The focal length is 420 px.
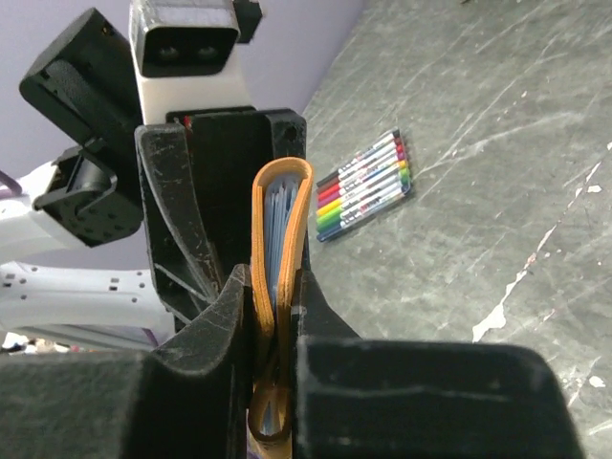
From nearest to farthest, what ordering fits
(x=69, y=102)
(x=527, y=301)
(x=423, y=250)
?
1. (x=69, y=102)
2. (x=527, y=301)
3. (x=423, y=250)

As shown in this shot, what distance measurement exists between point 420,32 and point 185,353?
60.4 centimetres

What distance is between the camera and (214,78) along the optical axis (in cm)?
21.1

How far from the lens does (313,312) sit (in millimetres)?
101

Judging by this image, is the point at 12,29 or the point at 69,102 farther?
the point at 12,29

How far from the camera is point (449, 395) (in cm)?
3.2

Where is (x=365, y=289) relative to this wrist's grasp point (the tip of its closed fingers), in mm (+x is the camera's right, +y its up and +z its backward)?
(75, -48, -313)

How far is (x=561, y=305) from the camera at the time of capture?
0.31 metres

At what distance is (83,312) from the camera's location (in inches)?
16.91

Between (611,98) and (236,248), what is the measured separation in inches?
12.96

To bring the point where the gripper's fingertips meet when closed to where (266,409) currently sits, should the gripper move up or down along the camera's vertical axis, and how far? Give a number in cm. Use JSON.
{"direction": "down", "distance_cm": 2.8}

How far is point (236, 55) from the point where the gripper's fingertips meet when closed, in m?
0.13

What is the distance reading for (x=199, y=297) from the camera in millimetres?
214

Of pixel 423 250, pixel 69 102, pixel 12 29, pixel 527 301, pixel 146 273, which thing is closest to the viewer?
pixel 69 102

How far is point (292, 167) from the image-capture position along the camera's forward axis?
14.6cm

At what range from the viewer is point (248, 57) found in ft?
2.26

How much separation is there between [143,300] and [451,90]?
1.368ft

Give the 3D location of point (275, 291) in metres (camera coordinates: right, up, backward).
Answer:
(-0.009, -0.018, -0.121)

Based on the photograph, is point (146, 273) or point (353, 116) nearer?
point (146, 273)

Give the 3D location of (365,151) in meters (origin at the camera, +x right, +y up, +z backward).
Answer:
(0.076, 0.100, -0.535)

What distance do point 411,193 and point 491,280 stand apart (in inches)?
5.65

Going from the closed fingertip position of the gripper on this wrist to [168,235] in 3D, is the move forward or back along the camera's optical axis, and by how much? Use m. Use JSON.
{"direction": "forward", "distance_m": 0.069}

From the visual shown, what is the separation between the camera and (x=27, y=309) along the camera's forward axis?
1.352 feet

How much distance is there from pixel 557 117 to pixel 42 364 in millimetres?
426

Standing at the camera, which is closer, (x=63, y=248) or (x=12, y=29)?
(x=63, y=248)

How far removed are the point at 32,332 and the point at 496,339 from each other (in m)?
0.50

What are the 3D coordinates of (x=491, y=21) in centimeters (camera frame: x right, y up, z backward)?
(21.2, 23.8, -47.3)
